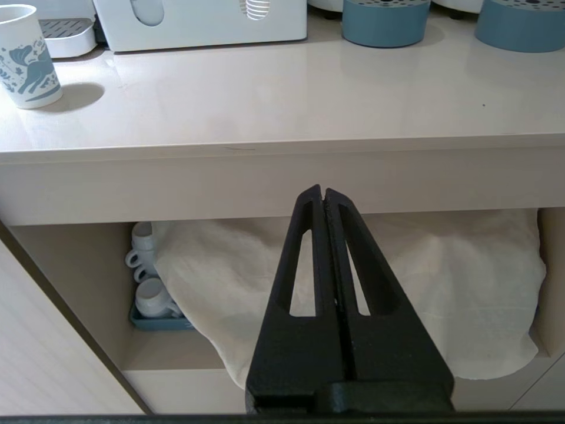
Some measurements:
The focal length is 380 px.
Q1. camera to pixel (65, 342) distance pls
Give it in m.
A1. It's about 0.608 metres away.

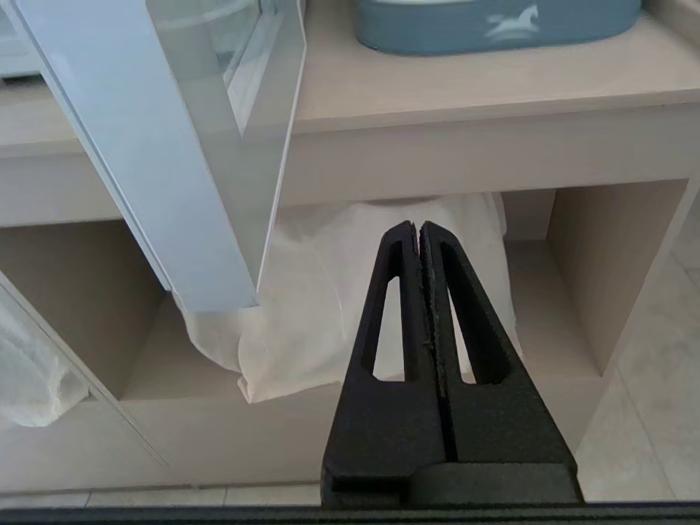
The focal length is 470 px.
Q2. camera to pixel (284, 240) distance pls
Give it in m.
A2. It's about 0.677 metres away.

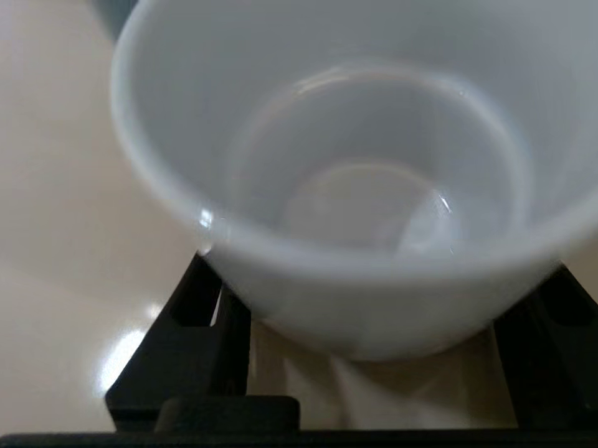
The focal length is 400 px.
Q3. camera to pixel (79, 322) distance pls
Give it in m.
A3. It's about 0.112 metres away.

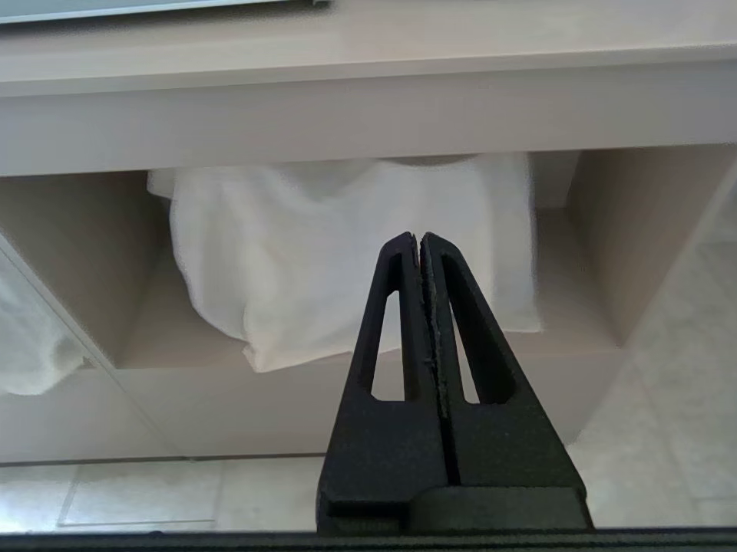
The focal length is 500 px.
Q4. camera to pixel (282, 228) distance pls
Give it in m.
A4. It's about 0.693 metres away.

